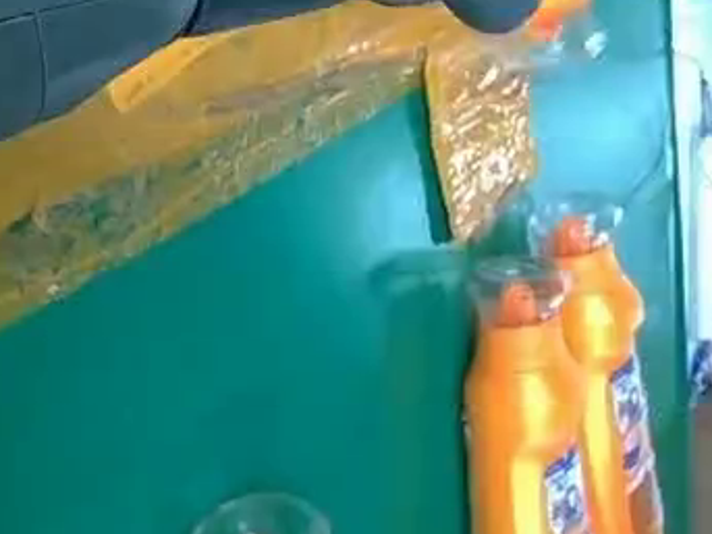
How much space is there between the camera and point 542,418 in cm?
53.2

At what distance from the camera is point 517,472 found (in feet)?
1.749

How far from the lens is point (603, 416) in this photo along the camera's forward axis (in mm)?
618

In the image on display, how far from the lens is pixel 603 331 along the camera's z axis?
0.601 meters
